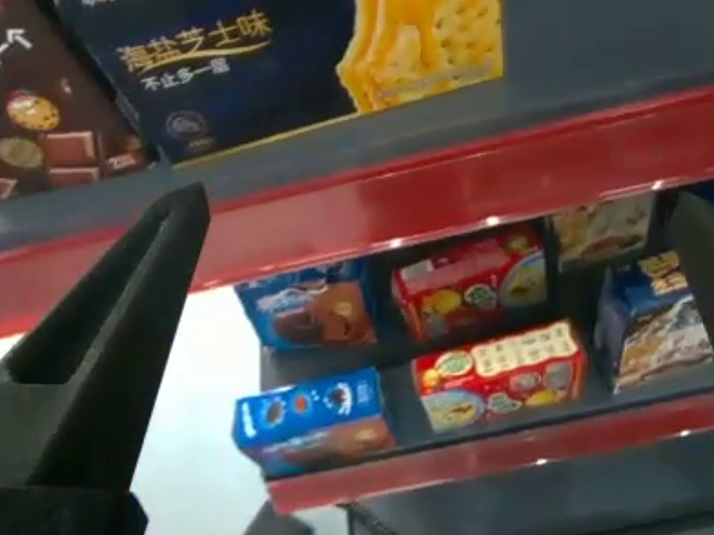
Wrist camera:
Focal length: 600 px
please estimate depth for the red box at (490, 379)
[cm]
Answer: About 52.1 centimeters from the camera.
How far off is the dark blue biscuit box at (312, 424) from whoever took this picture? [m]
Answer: I'd say 0.520 meters.
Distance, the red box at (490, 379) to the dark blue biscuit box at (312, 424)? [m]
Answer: That's roughly 0.161 meters.
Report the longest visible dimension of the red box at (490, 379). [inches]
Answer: Maybe 5.8 inches.
